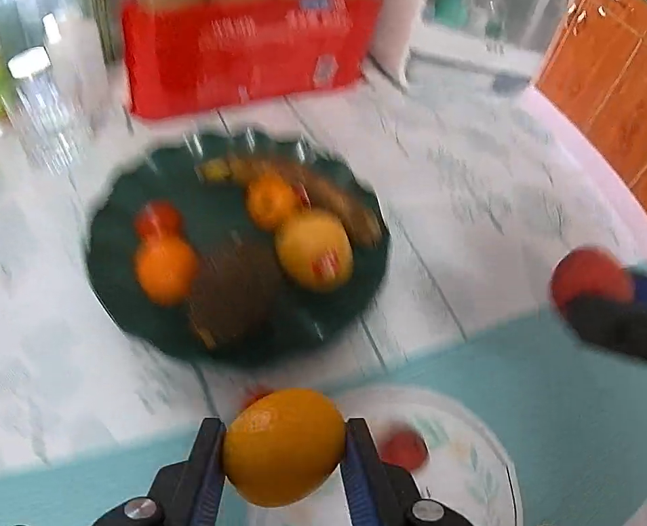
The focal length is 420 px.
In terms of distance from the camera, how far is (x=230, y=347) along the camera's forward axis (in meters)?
0.265

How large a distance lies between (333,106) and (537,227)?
0.276 metres

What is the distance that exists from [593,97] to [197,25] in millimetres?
2006

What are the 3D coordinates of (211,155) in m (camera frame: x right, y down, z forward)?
(-0.103, -0.103, 0.375)

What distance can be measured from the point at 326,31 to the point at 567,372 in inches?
16.47

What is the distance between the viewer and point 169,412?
252 mm

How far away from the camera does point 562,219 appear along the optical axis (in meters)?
0.458

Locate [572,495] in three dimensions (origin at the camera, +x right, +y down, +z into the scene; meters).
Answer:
(0.219, 0.182, 0.266)

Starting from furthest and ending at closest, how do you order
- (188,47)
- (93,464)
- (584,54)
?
(584,54) > (188,47) > (93,464)

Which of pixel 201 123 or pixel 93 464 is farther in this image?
pixel 201 123

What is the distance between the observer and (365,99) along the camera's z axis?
510mm

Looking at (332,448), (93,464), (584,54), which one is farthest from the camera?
(584,54)

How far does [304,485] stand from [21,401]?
0.251 metres

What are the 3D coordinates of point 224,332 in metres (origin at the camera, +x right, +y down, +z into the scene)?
(-0.061, 0.043, 0.252)

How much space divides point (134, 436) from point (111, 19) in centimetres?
54.5

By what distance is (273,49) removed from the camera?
39.9 cm

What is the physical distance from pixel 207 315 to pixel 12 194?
27.7 centimetres

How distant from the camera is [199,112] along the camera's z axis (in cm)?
43.0

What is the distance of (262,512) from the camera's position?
0.742ft

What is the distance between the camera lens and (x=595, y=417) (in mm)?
313

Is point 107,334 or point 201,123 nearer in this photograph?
point 107,334

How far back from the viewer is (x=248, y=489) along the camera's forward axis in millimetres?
94

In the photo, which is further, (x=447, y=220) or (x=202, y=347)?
(x=447, y=220)
